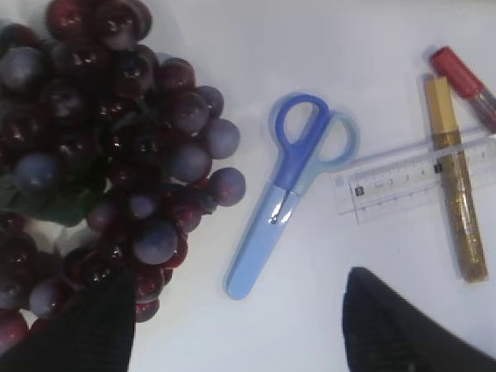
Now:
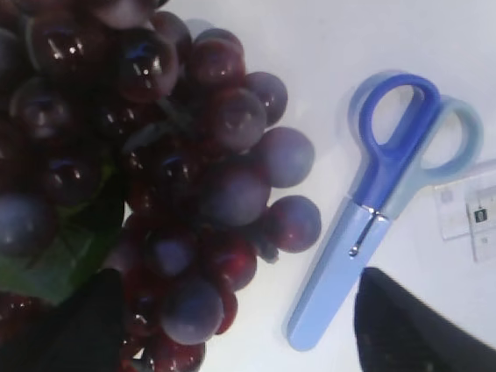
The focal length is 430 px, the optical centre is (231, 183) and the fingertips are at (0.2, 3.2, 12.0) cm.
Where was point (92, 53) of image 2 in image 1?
[100, 63]
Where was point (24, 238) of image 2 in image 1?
[45, 181]
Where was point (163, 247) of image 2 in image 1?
[135, 200]
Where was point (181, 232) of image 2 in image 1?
[148, 190]
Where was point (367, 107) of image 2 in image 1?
[280, 116]
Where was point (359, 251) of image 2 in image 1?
[277, 220]
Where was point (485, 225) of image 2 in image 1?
[363, 198]
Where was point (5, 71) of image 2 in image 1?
[35, 76]
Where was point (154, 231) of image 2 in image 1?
[129, 191]
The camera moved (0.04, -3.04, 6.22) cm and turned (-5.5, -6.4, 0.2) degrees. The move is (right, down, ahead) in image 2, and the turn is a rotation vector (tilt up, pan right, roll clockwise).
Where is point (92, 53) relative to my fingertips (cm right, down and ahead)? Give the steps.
In image 1: (100, 63)
Lens distortion: small
Without the rotation = (100, 63) rotated by (5.5, 6.4, -0.2) degrees = (147, 22)
Shift in x = 147 - 92 = 55 px
Pixels from centre = 147 - 231 = -84 px
Depth = (focal length * move right - pixels from centre * move ahead) / shift = (430 * 0.04 - (-84) * 6.22) / 55 = (17.2 - (-522.48)) / 55 = 539.68 / 55 = 9.8 cm
Right of the camera = (x - centre x) * depth / focal length = (92 - 231) * 9.8 / 430 = -3.2 cm
Down from the camera = (y - centre y) * depth / focal length = (53 - 183) * 9.8 / 430 = -3.0 cm
Offset = (right, down, depth) - fingertips = (-3.2, -3.0, 9.8) - (0.2, 3.2, 12.0) = (-3.4, -6.2, -2.2) cm
Between the fingers? no
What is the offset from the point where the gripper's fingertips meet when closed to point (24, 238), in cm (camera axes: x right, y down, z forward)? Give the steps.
In image 1: (45, 181)
Lens distortion: small
Without the rotation = (45, 181) rotated by (5.5, 6.4, -0.2) degrees = (99, 141)
Shift in y = 141 - 238 = -97 px
Pixels from centre = 141 - 183 = -42 px
Depth = (focal length * move down - pixels from centre * move ahead) / shift = (430 * (-3.04) - (-42) * 6.22) / (-97) = (-1307.2 - (-261.24)) / (-97) = -1045.96 / (-97) = 10.8 cm
Right of the camera = (x - centre x) * depth / focal length = (24 - 231) * 10.8 / 430 = -5.2 cm
Down from the camera = (y - centre y) * depth / focal length = (238 - 183) * 10.8 / 430 = 1.4 cm
Offset = (right, down, depth) - fingertips = (-5.2, 1.4, 10.8) - (0.2, 3.2, 12.0) = (-5.4, -1.8, -1.2) cm
Between the fingers? no
